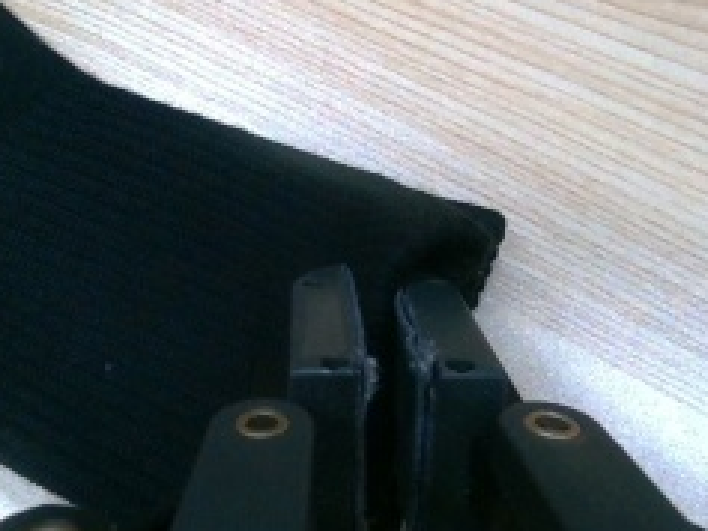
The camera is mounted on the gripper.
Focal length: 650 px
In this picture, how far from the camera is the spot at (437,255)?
about 10.1 cm
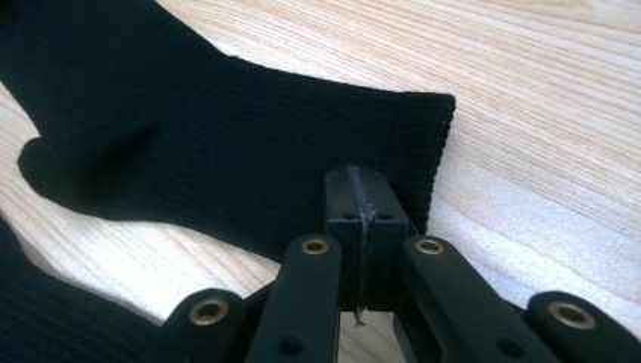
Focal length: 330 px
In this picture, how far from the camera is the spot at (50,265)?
about 11.9 cm
